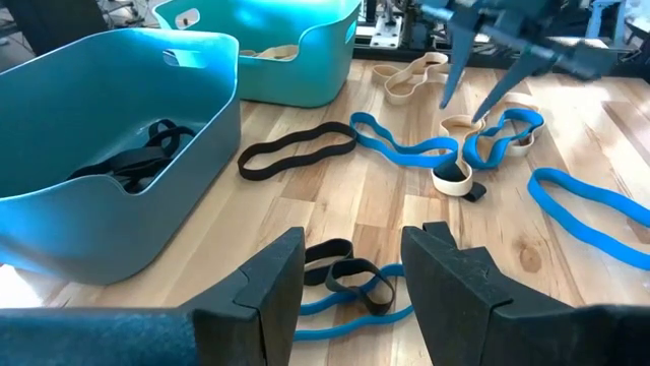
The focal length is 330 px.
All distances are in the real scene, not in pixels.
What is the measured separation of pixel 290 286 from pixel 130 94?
1.431 feet

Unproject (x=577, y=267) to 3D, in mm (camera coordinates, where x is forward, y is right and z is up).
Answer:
(271, 208, -68)

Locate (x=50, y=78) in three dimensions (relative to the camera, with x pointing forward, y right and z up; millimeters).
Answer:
(334, -284, 110)

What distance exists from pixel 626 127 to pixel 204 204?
52.9 centimetres

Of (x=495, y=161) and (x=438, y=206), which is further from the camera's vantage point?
(x=495, y=161)

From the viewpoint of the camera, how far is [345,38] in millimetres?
435

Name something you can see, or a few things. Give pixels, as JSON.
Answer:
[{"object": "small black band", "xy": [345, 273]}]

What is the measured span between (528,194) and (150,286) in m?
0.366

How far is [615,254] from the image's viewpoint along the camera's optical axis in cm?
27.5

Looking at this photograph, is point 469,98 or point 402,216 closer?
point 402,216

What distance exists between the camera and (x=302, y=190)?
13.70 inches

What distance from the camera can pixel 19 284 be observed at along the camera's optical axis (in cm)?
27.1

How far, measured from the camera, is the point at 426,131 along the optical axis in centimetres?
42.5

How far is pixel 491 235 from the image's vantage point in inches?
11.75

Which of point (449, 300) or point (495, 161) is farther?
point (495, 161)

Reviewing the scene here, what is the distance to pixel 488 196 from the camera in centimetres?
33.5

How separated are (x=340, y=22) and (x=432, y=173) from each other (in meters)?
0.213

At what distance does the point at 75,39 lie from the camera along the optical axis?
2.872m
